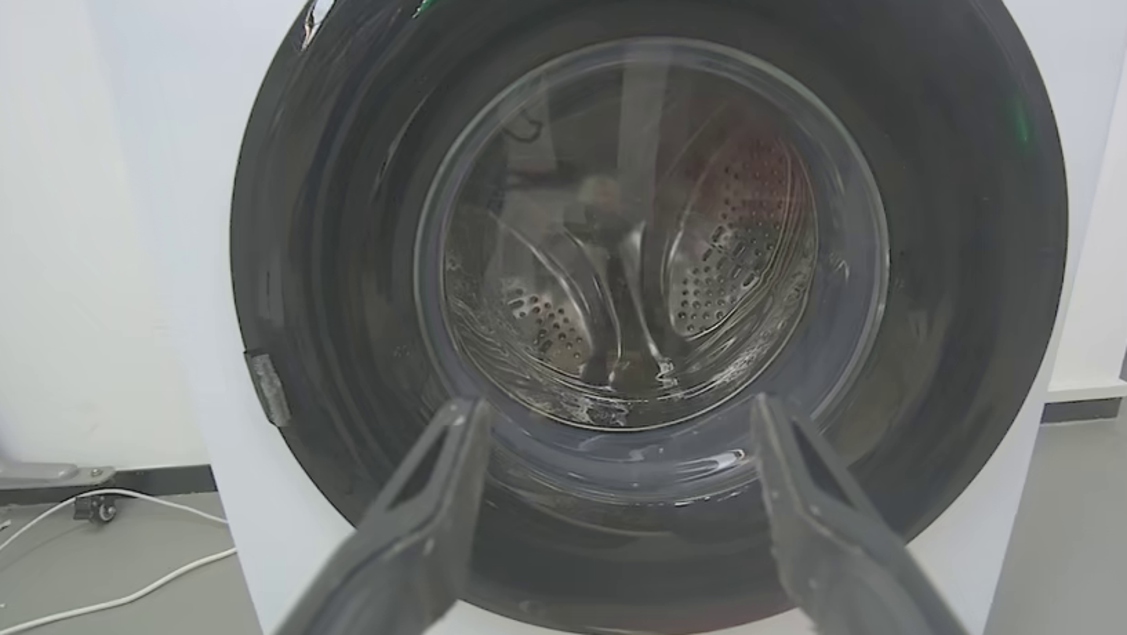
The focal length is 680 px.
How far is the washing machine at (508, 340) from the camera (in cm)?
43.1
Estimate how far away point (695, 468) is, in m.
0.526
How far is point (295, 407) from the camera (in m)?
0.421
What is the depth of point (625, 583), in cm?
49.6
